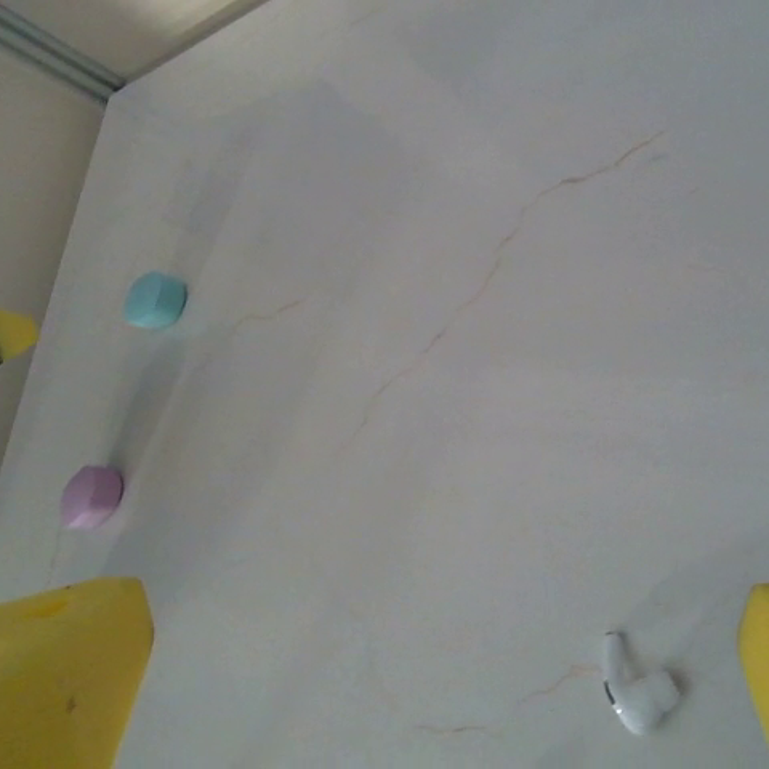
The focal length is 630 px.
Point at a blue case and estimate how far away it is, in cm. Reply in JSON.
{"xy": [154, 300], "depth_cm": 48.7}
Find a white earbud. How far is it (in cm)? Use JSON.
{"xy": [636, 688], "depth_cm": 21.7}
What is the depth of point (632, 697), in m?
0.216
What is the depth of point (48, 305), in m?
0.763
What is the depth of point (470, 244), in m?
0.323
